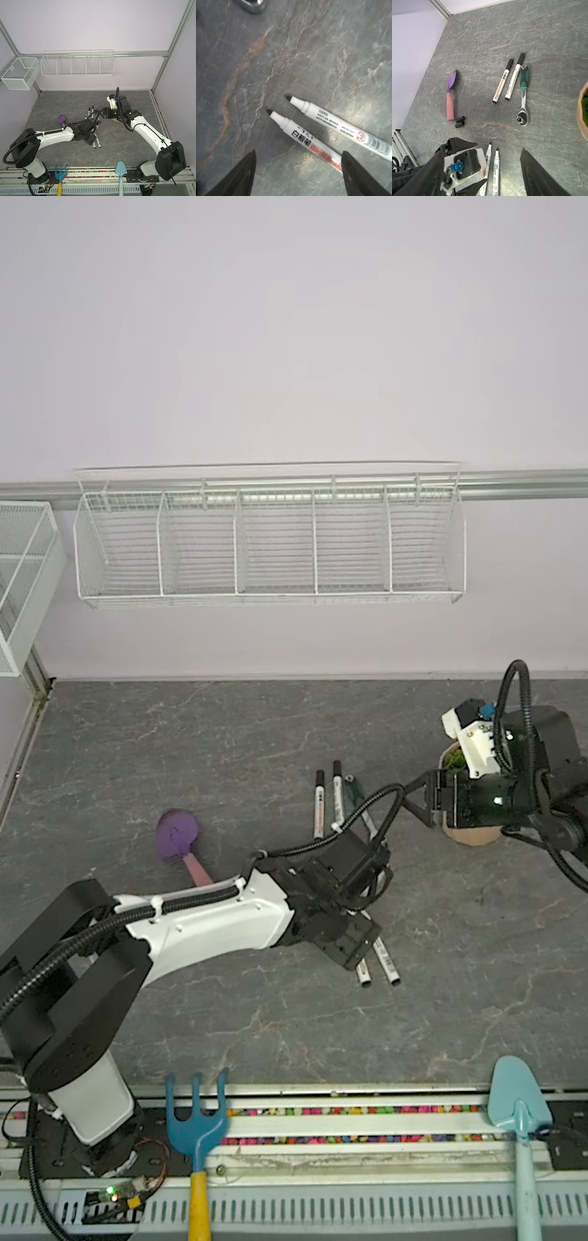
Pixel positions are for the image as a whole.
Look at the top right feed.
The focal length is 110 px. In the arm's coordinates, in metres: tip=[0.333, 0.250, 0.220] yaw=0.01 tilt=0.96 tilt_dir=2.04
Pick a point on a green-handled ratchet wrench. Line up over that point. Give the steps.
Green-handled ratchet wrench: at (523, 95)
Spot straight below the gripper: (528, 147)
Offset right in the image ~ 0.006 m (as if seen from straight overhead; perspective puts the point's pixel left of the landing spot)
Offset up in the image ~ 0.116 m
Image right, in the arm's axes = (cos(yaw), sin(yaw)) = (cos(0.01), sin(0.01)) = (1.000, 0.010)
Image up, in the arm's axes = (-sin(yaw), cos(yaw)) = (-0.010, 1.000)
Move = offset right * image right + offset up * image up = 0.006 * (1.000, 0.010) + 0.116 * (-0.010, 1.000) = (0.005, 0.116) m
New position = tip + move = (0.333, 0.250) + (0.005, 0.116) = (0.338, 0.366) m
Length of the move = sqrt(0.005**2 + 0.116**2) = 0.116 m
Lined up already (within 0.02 m)? 0.116 >= 0.02, so no
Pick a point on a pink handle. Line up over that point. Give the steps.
Pink handle: at (449, 97)
Spot straight below the gripper: (528, 147)
Offset right in the image ~ -0.258 m
Offset up in the image ~ 0.158 m
Image right, in the arm's axes = (cos(yaw), sin(yaw)) = (cos(0.01), sin(0.01)) = (1.000, 0.010)
Image up, in the arm's axes = (-sin(yaw), cos(yaw)) = (-0.010, 1.000)
Move = offset right * image right + offset up * image up = -0.258 * (1.000, 0.010) + 0.158 * (-0.010, 1.000) = (-0.260, 0.155) m
New position = tip + move = (0.333, 0.250) + (-0.260, 0.155) = (0.073, 0.405) m
Length of the move = sqrt((-0.260)**2 + 0.155**2) = 0.303 m
Lined up already (within 0.02 m)? 0.303 >= 0.02, so no
